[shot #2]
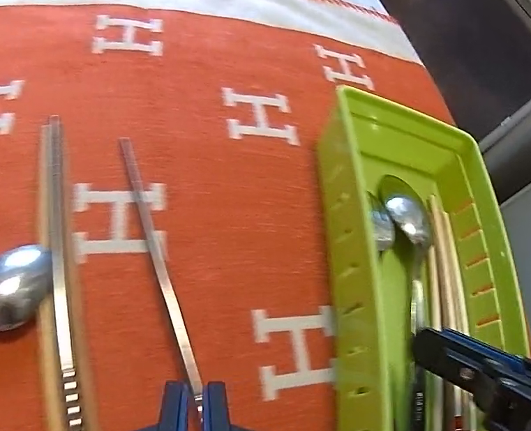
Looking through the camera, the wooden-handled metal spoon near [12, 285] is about 15.8 cm away.
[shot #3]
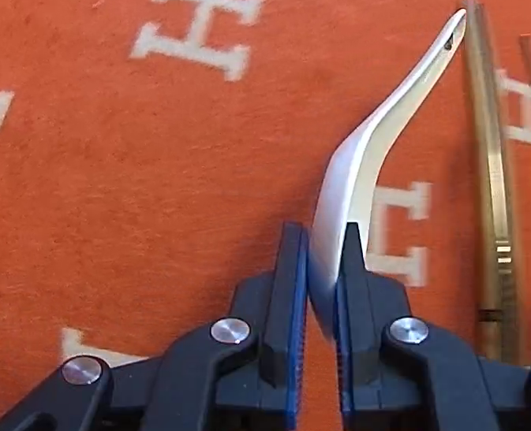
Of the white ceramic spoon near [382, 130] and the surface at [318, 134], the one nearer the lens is the white ceramic spoon near [382, 130].
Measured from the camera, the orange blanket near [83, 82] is 17.6 cm away.
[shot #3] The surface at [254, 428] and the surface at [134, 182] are 11.8 cm apart.
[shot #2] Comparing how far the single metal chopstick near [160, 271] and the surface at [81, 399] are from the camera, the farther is the single metal chopstick near [160, 271].
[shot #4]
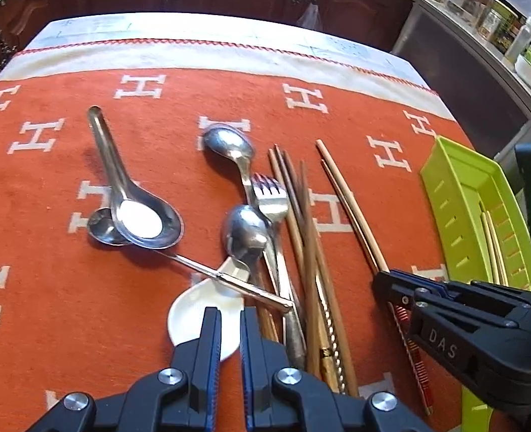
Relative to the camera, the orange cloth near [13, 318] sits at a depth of 13.8 cm.
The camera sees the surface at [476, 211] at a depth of 30.5 cm.
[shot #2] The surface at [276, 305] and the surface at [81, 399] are 10.7 cm apart.
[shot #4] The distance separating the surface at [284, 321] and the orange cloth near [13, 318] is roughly 17.4 cm.
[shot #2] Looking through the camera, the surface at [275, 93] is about 29.6 cm away.
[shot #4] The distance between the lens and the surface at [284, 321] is 18.1 cm.
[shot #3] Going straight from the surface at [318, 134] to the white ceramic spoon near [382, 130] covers 6.4 cm.
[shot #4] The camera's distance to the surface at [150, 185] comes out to 21.7 cm.
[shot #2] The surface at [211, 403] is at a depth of 9.8 cm.
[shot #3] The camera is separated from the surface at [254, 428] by 7.7 cm.
